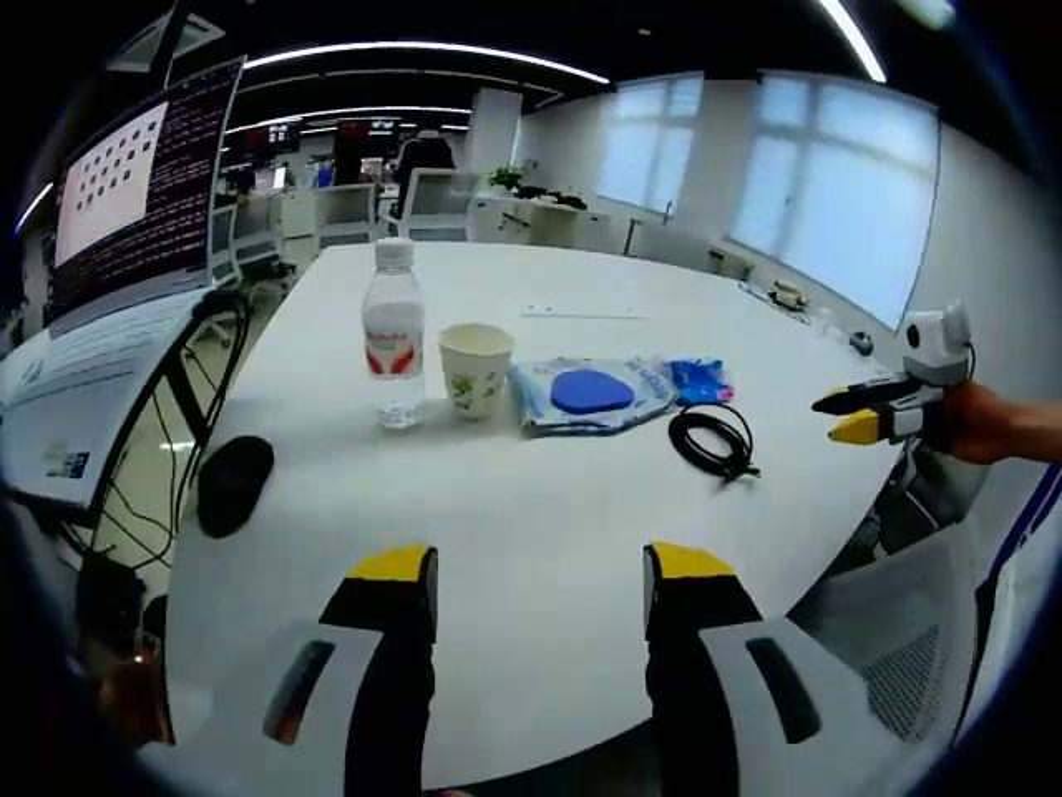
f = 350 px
- Where should a text box go to avoid covering the small blue packet at (701, 382), left or right?
- left
- If the robot finishes with the small blue packet at (701, 382) and moves on to the paper cup, is its sideways motion in the image to the right or left?
- left
- With only the camera's flash as light, would the small blue packet at (701, 382) receive less flash light than the paper cup?
- yes
